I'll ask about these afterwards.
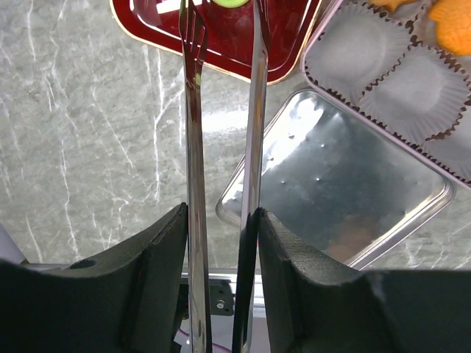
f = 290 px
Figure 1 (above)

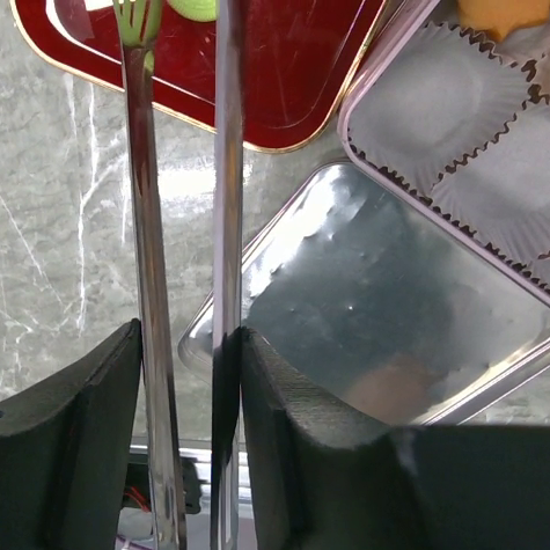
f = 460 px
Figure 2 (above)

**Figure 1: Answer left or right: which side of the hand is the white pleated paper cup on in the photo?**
right

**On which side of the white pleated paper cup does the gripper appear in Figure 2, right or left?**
left

